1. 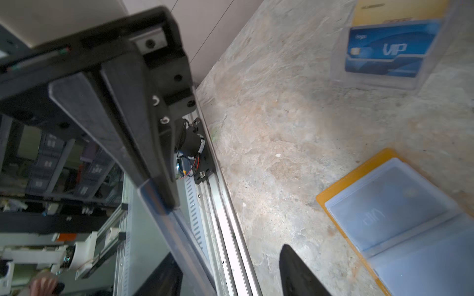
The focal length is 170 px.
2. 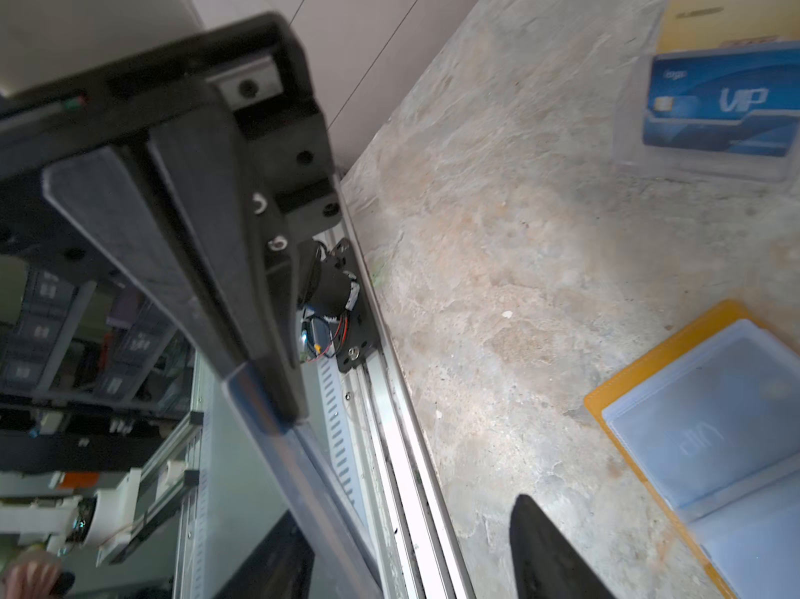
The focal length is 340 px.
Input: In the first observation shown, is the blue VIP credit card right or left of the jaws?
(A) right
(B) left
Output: A
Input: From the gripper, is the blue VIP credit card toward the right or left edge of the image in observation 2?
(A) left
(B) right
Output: B
